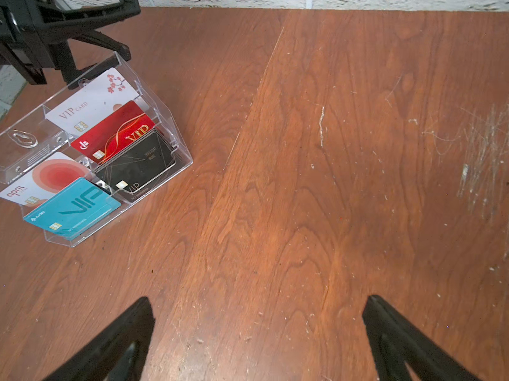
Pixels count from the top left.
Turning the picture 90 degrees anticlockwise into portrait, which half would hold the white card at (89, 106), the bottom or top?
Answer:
Bottom.
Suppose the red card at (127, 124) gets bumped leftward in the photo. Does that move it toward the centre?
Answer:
No.
